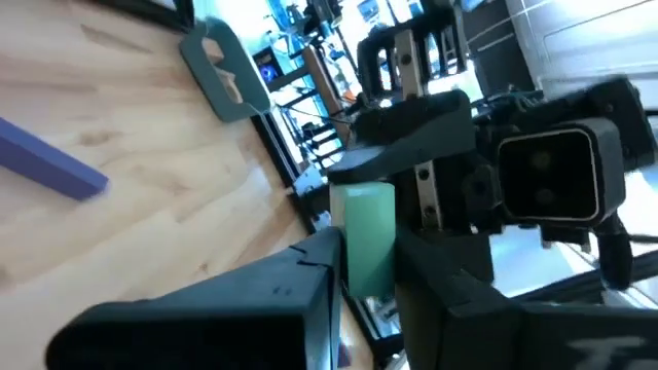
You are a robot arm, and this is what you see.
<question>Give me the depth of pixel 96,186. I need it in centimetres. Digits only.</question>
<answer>24.5</answer>
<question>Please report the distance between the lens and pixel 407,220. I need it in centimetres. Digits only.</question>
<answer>19.5</answer>
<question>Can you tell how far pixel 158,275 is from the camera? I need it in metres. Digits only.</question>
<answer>0.293</answer>
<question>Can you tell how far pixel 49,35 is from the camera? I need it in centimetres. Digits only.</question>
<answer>28.6</answer>
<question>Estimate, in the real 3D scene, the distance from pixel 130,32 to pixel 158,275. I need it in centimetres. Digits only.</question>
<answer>29.5</answer>
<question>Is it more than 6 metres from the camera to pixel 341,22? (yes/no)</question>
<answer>No</answer>
